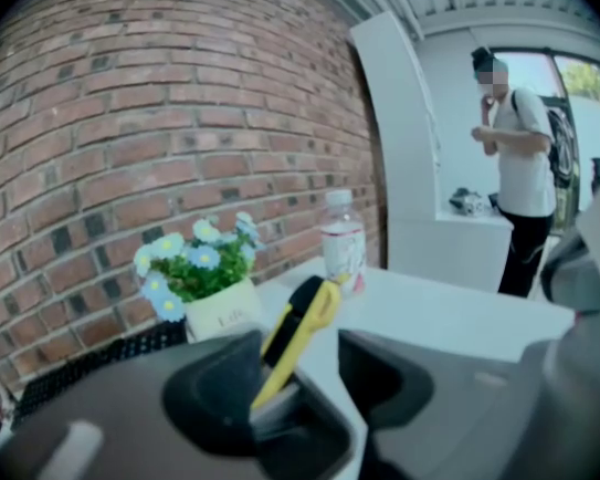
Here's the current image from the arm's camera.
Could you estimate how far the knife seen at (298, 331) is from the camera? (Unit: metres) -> 0.108 metres
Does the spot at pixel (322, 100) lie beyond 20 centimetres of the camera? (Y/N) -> Y
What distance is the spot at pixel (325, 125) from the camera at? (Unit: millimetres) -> 540 millimetres
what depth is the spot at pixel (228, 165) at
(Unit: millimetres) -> 338 millimetres
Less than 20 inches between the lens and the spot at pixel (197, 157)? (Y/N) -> Y
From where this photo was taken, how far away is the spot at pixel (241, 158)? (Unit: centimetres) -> 35.7 centimetres
